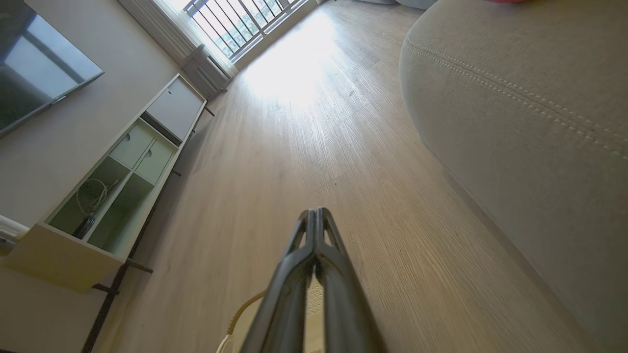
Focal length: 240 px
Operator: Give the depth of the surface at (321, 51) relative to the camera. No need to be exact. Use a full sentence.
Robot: The depth at the surface at (321, 51) is 1.79 metres.
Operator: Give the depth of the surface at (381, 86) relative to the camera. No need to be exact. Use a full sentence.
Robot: The depth at the surface at (381, 86) is 1.01 metres.
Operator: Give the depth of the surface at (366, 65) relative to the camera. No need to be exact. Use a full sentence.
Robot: The depth at the surface at (366, 65) is 1.20 metres.
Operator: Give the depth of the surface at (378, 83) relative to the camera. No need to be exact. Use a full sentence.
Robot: The depth at the surface at (378, 83) is 1.04 metres.
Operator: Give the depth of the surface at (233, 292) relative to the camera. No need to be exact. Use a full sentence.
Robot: The depth at the surface at (233, 292) is 0.78 metres.
